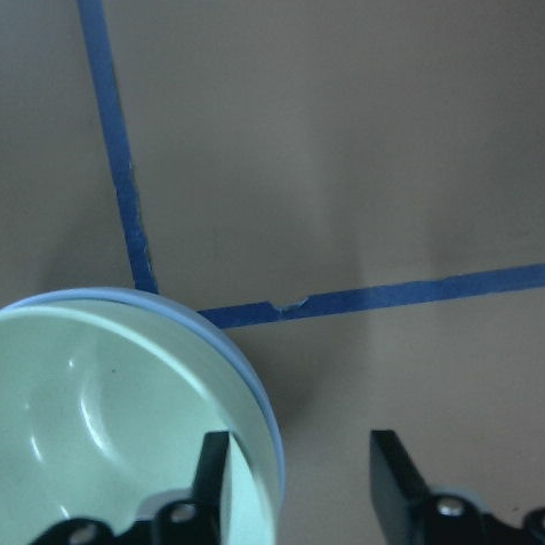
The green bowl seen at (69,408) is positioned to the gripper's left.
Along the camera's viewing axis, the green bowl is 24 cm out.
